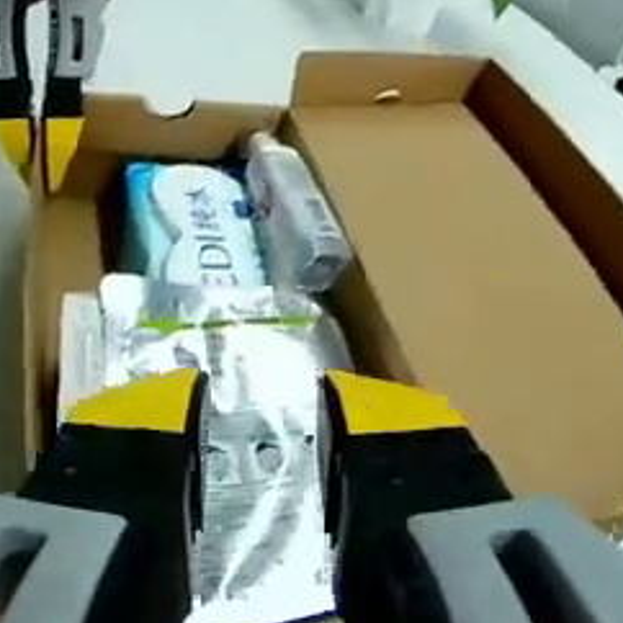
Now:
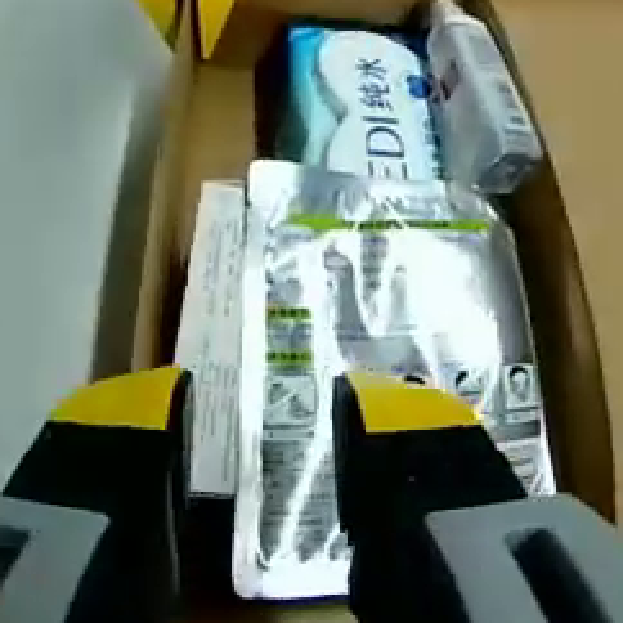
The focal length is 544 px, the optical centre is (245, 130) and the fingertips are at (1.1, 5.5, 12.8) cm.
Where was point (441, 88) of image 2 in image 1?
[262, 209]
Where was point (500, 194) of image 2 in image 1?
[320, 291]
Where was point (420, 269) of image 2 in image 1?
[258, 357]
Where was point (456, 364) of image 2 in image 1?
[302, 430]
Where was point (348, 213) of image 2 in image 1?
[189, 316]
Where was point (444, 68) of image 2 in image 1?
[262, 191]
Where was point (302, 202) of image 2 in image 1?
[149, 309]
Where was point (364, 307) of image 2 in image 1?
[213, 391]
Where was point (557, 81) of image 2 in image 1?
[364, 194]
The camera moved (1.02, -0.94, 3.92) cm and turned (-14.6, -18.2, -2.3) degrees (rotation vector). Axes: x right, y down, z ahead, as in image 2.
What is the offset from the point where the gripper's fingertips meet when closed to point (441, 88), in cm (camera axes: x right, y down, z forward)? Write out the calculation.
Match in image 1: (262, 209)
Lens distortion: too large to triangulate
Estimated depth: about 24.2 cm
Right of the camera: about 9.2 cm
Down from the camera: about -1.9 cm
From the fingertips = (right, down, depth) - fingertips = (9.2, -1.9, 24.2) - (1.1, 5.5, 12.8) = (8.1, -7.4, 11.4) cm
Between the fingers? no
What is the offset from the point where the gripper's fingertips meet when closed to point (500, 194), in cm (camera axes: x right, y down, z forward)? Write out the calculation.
Match in image 1: (320, 291)
Lens distortion: too large to triangulate
Estimated depth: about 22.1 cm
Right of the camera: about 11.3 cm
Down from the camera: about 2.9 cm
From the fingertips = (right, down, depth) - fingertips = (11.3, 2.9, 22.1) - (1.1, 5.5, 12.8) = (10.2, -2.6, 9.3) cm
Between the fingers? no
